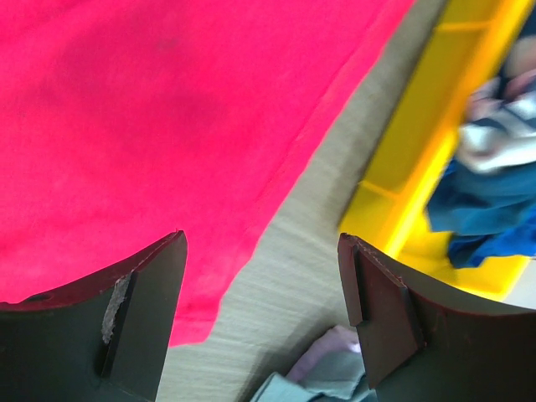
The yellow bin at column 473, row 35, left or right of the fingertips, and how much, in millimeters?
Right 136 mm.
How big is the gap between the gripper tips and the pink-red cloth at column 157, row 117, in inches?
3.5 in.
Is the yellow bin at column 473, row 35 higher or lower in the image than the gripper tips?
Higher.
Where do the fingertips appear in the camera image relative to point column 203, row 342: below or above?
Above.
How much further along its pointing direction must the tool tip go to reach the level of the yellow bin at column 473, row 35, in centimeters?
13.8 cm.
